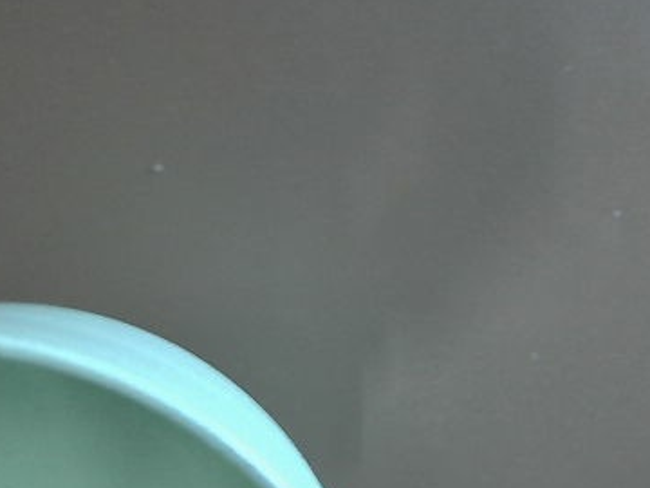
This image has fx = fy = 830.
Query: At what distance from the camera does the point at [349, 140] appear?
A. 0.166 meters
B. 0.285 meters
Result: A
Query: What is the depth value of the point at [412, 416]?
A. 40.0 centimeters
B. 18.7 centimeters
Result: B
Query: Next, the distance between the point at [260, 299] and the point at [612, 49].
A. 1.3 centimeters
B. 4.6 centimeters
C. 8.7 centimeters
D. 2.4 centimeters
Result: C
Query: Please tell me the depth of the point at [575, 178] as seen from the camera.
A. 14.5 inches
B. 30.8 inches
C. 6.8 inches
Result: C
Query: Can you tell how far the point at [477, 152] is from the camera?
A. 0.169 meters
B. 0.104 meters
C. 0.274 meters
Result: A
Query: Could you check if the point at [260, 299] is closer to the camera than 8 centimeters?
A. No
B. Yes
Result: A
